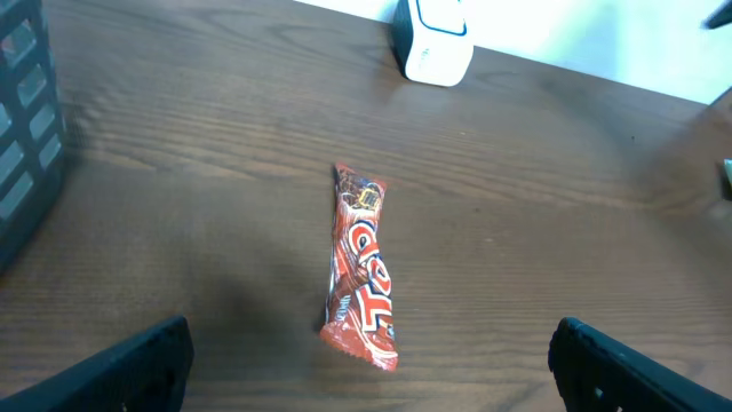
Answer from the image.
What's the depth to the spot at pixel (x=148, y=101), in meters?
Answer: 0.331 meters
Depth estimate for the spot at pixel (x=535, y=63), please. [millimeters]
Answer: 683 millimeters
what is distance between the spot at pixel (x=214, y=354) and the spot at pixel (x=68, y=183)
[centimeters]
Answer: 16.4 centimeters
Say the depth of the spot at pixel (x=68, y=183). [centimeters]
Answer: 26.1 centimeters
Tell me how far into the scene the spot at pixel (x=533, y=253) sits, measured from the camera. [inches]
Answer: 14.5 inches
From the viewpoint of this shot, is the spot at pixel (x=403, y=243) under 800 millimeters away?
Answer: yes
